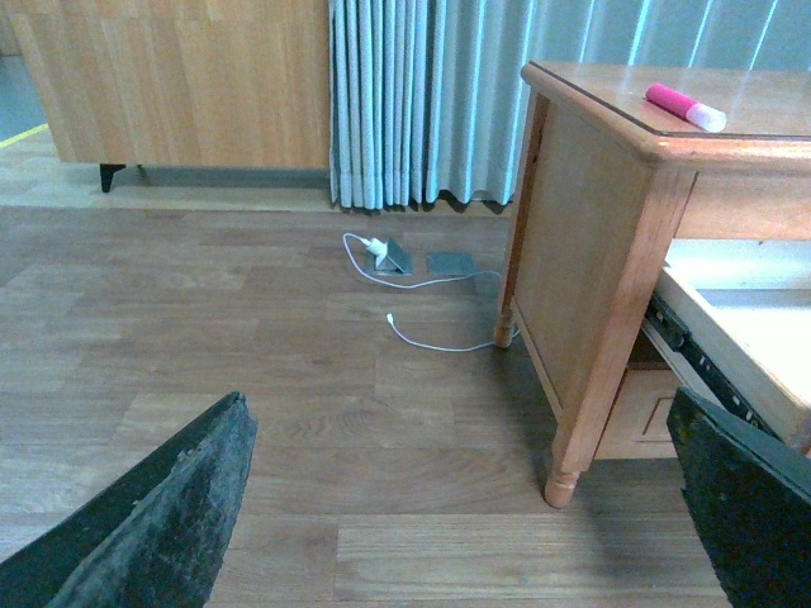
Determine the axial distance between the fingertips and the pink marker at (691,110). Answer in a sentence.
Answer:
The fingertips would come level with the pink marker at (691,110) after a forward move of 36.5 centimeters.
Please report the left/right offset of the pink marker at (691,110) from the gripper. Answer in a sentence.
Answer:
The lateral move that lines the hand up with the pink marker at (691,110) is 22.9 centimeters to the right.
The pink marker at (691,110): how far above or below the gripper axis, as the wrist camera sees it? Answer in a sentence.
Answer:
The gripper's vertical error to the pink marker at (691,110), expressed in its own frame, is 0.3 centimeters up.
